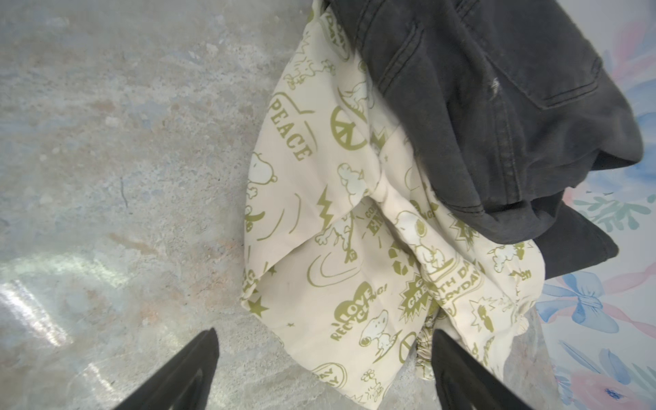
**am I lined up on the cream printed cloth at [347, 296] to within 3 cm
Write 1 for yes and 0 for no.**
0

**From the tips of the fingers, how far forward along the approach axis is the cream printed cloth at [347, 296]? Use cm.**
6.0

